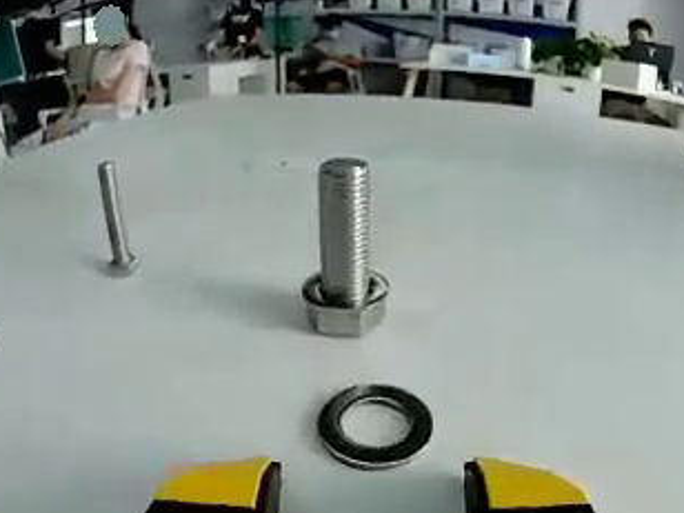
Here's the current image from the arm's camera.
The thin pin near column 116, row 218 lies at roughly 0.232 meters from the camera.
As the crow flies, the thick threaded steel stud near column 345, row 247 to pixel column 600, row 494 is 0.124 meters.
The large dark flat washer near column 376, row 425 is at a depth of 0.146 meters.
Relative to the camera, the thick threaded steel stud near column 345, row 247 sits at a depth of 0.175 meters.
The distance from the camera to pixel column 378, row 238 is 0.286 meters.
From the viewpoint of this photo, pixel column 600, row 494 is 0.111 meters away.
